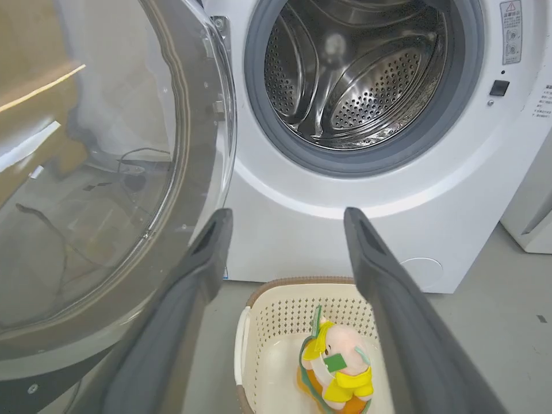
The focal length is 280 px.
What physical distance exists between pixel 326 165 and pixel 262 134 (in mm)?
123

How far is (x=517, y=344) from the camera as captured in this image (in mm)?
557

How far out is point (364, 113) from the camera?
754mm

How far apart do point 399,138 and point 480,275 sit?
0.515 m

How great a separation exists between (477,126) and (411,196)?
0.504 ft

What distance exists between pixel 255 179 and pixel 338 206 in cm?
16.3

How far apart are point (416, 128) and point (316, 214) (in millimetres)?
228

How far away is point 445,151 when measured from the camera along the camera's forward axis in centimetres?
44.9

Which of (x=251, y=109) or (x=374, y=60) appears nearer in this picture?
(x=251, y=109)

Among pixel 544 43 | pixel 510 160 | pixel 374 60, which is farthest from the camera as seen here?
pixel 374 60

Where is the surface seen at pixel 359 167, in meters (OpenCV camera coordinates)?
(0.145, -0.070, 0.482)

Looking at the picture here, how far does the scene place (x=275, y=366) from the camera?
0.530 metres

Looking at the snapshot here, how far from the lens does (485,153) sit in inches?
16.89

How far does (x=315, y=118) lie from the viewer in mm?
814

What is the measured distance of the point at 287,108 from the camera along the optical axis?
0.800 meters

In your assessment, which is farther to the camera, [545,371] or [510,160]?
[545,371]

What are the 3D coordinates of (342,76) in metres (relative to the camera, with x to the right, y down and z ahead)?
(0.178, -0.352, 0.731)

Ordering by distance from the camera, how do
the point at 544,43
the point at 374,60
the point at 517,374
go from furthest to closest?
the point at 374,60 → the point at 517,374 → the point at 544,43

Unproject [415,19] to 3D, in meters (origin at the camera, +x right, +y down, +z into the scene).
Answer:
(0.318, -0.431, 0.599)

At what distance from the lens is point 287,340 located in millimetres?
564

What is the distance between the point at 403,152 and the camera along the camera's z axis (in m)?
0.456

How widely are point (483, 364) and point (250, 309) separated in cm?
48.3
